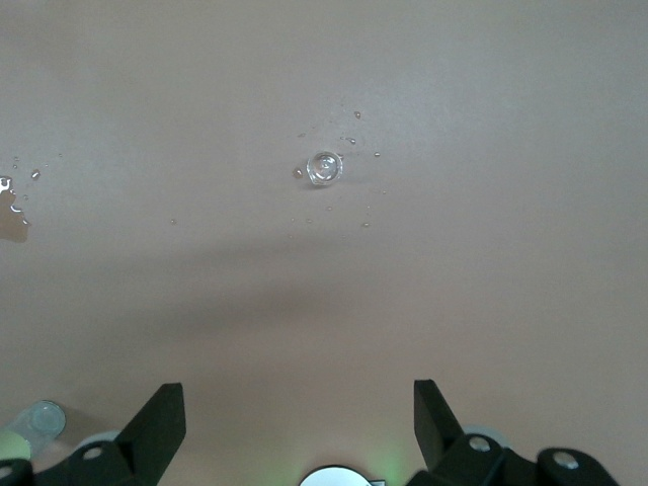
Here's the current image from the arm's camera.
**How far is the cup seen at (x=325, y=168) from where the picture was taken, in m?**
Estimated at 0.617 m.

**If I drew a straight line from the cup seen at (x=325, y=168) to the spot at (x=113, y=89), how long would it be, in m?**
Around 0.350 m, point to point.

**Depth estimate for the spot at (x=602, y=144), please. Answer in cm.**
Estimated at 59.7 cm.

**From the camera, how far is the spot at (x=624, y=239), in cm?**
About 62.3 cm from the camera.

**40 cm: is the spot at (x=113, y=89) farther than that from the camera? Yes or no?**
yes

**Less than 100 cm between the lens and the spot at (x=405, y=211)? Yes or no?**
yes

